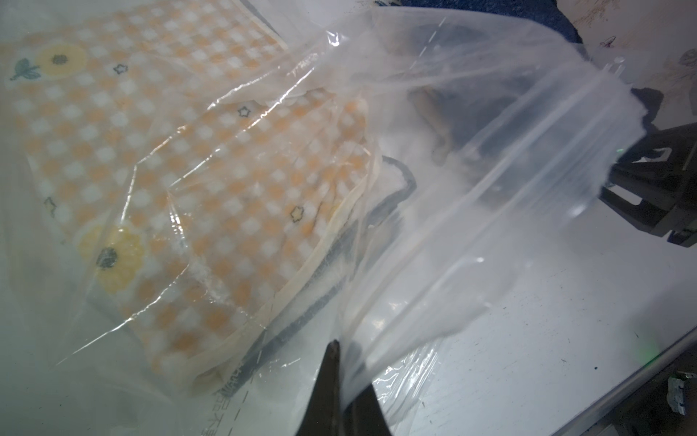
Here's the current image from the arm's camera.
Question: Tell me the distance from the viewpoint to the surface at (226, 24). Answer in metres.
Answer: I'd say 0.266 metres.

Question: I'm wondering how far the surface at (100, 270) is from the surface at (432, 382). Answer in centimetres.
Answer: 31.1 centimetres or so.

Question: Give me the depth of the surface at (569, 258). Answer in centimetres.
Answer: It's about 32.3 centimetres away.

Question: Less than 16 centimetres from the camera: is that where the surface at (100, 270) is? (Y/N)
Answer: N.

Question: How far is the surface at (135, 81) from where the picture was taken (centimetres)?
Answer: 23.3 centimetres or so.

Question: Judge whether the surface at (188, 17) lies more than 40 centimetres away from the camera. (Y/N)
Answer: N.

